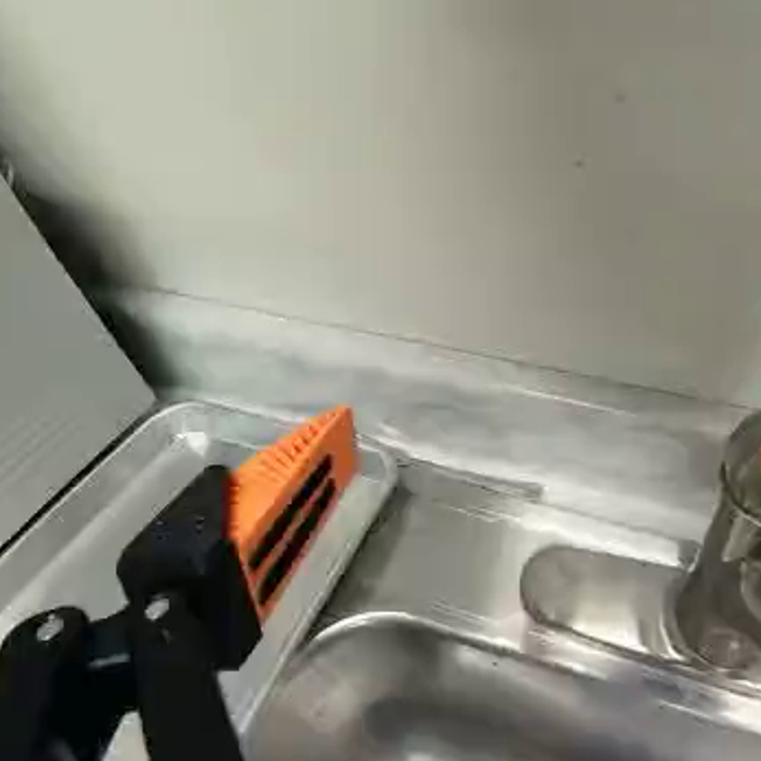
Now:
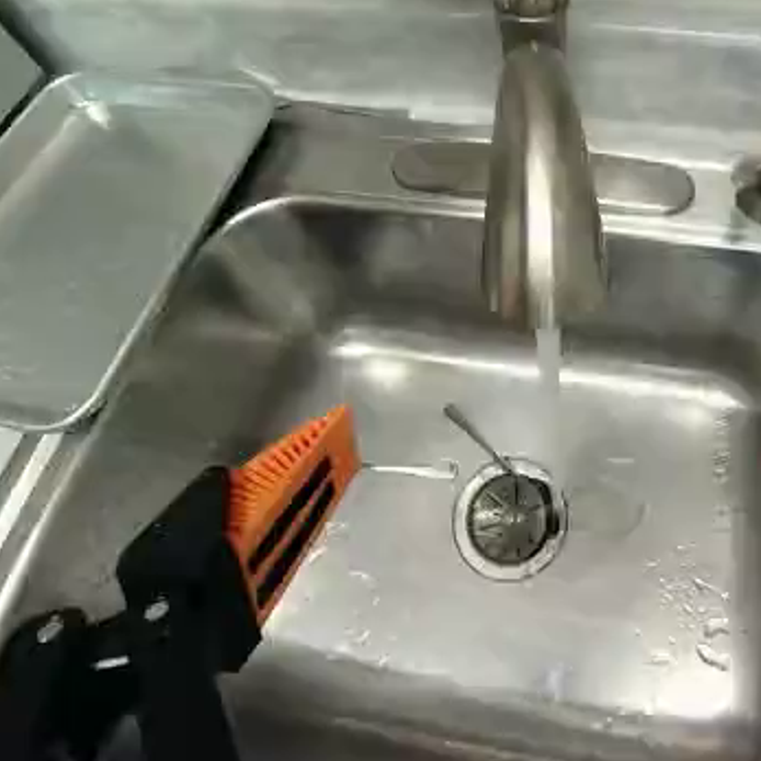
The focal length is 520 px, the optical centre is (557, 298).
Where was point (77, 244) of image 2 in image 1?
hidden
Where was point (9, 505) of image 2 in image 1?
out of view
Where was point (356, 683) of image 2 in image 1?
out of view
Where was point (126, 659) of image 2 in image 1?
on the gripper
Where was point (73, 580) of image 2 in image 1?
out of view
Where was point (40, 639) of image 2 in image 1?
on the gripper
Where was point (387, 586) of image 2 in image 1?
out of view
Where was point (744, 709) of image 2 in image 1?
out of view
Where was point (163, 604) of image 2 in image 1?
on the gripper
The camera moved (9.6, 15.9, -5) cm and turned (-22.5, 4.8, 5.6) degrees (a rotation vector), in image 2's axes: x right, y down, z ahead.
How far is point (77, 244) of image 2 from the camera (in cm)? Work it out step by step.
Match in image 1: hidden, so can't triangulate
Depth ≈ 41.2 cm
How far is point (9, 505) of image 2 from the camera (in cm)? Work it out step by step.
Match in image 1: out of view, so can't triangulate
Depth ≈ 31.9 cm
